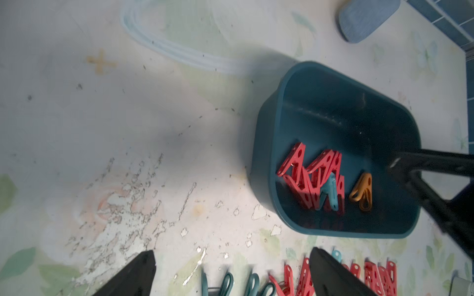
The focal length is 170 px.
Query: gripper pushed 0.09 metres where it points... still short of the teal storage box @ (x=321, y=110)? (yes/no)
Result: yes
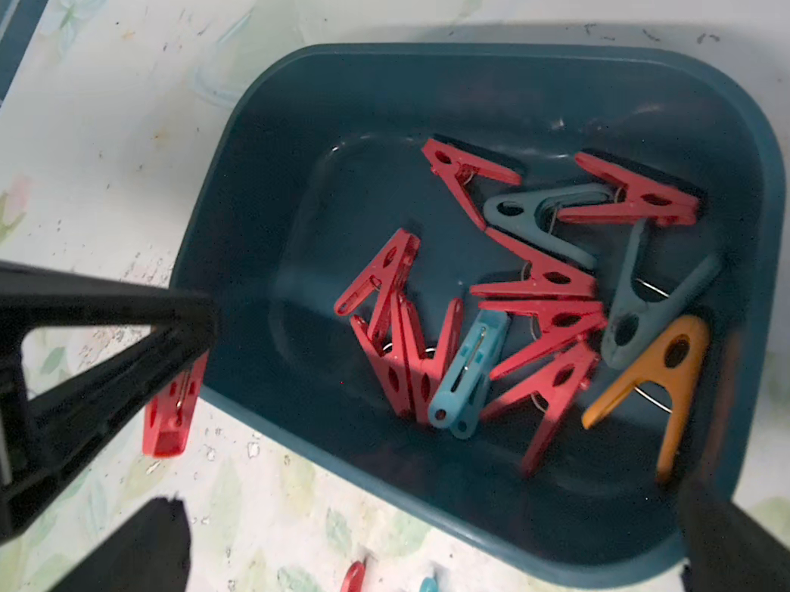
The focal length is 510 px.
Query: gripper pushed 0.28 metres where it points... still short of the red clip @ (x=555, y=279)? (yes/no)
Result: no
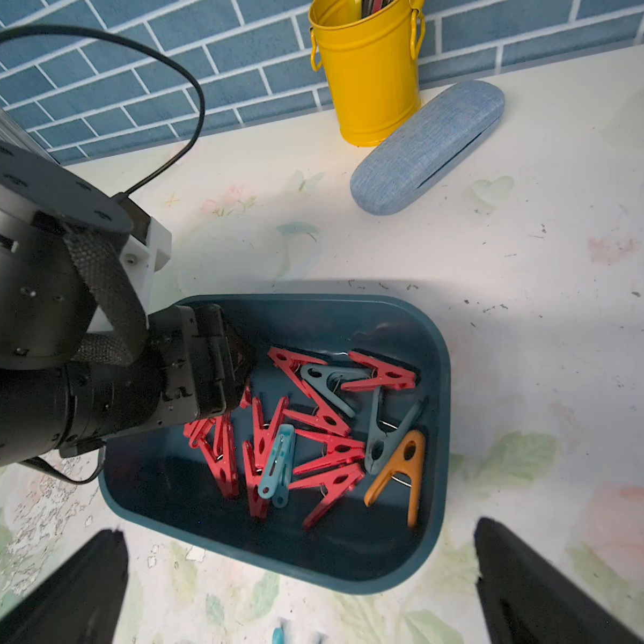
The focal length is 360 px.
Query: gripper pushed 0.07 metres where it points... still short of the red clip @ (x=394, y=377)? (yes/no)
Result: yes
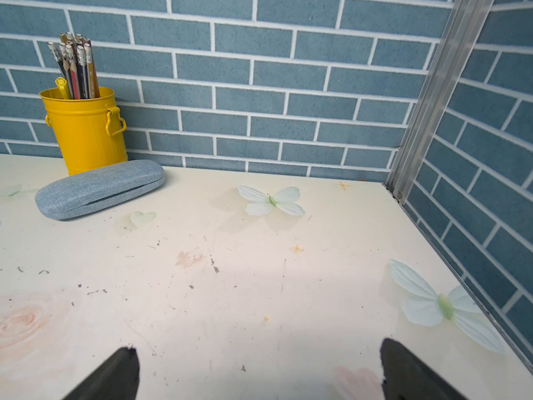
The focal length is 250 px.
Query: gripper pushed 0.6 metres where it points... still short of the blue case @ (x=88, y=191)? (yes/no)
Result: no
